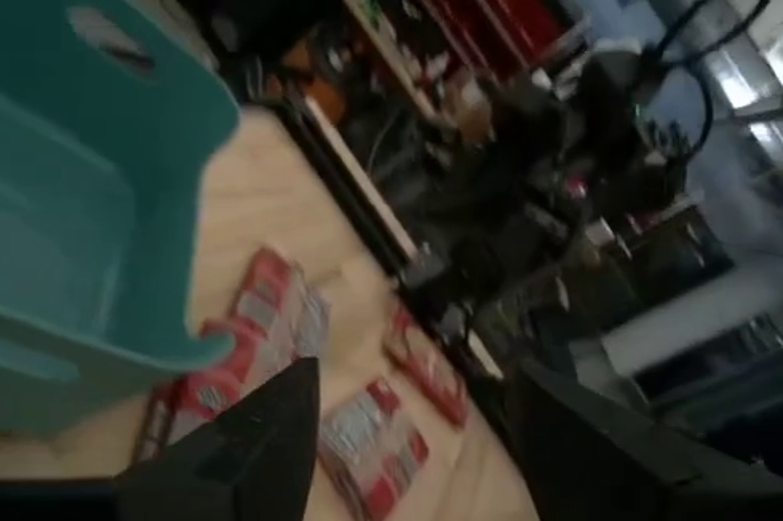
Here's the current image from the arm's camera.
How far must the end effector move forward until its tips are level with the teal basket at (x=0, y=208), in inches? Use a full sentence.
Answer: Ignoring sideways offset, the teal basket at (x=0, y=208) is ahead of the fingertips along the gripper's axis by 8.7 in.
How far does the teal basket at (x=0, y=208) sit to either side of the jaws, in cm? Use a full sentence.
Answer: Seen from the wrist camera, the teal basket at (x=0, y=208) is offset from the fingertips by 24.2 cm to the left.
